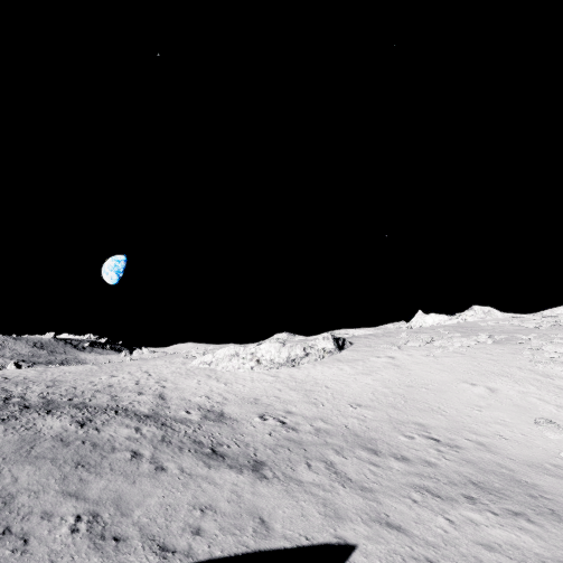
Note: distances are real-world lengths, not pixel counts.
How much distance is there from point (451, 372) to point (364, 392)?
24.1ft

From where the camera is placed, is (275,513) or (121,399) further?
(121,399)

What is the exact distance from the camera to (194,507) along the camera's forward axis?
1040 centimetres

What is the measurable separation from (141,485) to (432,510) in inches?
384

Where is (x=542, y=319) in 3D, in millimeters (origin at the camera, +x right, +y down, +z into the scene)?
(27088, 4391, 39340)

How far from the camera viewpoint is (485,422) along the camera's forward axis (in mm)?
19438

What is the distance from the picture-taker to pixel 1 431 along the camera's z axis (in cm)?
1450

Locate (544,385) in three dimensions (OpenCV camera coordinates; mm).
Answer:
(16601, 6848, 23565)

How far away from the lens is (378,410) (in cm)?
2145

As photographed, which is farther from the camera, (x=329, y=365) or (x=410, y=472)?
(x=329, y=365)

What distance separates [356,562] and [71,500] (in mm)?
8305

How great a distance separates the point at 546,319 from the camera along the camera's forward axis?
128ft

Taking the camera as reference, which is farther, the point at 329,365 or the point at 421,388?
the point at 329,365

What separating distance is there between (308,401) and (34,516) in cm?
1673

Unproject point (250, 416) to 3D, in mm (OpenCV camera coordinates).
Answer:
(-1861, 8006, 20098)

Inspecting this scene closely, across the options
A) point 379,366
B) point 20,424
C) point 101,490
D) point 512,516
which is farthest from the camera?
point 379,366

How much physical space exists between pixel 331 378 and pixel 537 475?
14.9 m

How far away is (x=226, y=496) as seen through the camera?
444 inches

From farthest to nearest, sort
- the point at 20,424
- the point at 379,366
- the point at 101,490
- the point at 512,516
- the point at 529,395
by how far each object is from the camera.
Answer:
the point at 379,366 > the point at 529,395 > the point at 20,424 > the point at 512,516 > the point at 101,490

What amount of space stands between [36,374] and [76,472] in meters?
30.1

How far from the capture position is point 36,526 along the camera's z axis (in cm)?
844

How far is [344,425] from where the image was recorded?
62.6 feet

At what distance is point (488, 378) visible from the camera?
2525 centimetres
